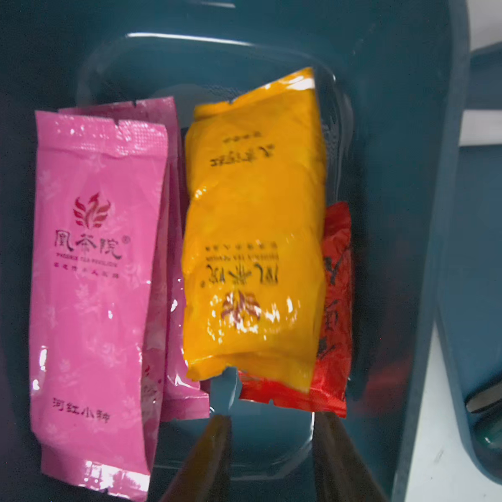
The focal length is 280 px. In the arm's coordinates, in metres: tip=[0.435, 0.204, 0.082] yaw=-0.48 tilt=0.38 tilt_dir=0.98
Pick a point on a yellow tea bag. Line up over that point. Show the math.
Yellow tea bag: pixel (253, 270)
Where the gripper would land: (244, 339)
Gap right in the image ≈ 0.000 m
Gap up in the image ≈ 0.045 m
Image right, in the arm's axes = (cos(yaw), sin(yaw)) = (cos(-0.48), sin(-0.48)) = (0.887, -0.462)
Image up, in the arm's axes = (-sin(yaw), cos(yaw)) = (0.462, 0.887)
Move = gap right × image right + gap up × image up = 0.000 × (0.887, -0.462) + 0.045 × (0.462, 0.887) = (0.021, 0.040) m
New position = tip + move = (0.435, 0.204) + (0.021, 0.040) = (0.456, 0.244) m
Length of the move = √(0.021² + 0.040²) = 0.045 m
Lined up before moving (within 0.02 m)? 0.045 ≥ 0.02, so no
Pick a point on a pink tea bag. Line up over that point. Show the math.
Pink tea bag: pixel (99, 272)
Where the gripper would land: (244, 339)
Gap right in the image ≈ -0.063 m
Gap up in the image ≈ 0.043 m
Image right, in the arm's axes = (cos(yaw), sin(yaw)) = (cos(-0.48), sin(-0.48)) = (0.887, -0.462)
Image up, in the arm's axes = (-sin(yaw), cos(yaw)) = (0.462, 0.887)
Move = gap right × image right + gap up × image up = -0.063 × (0.887, -0.462) + 0.043 × (0.462, 0.887) = (-0.036, 0.067) m
New position = tip + move = (0.435, 0.204) + (-0.036, 0.067) = (0.399, 0.271) m
Length of the move = √((-0.036)² + 0.067²) = 0.076 m
Lined up before moving (within 0.02 m)? 0.076 ≥ 0.02, so no
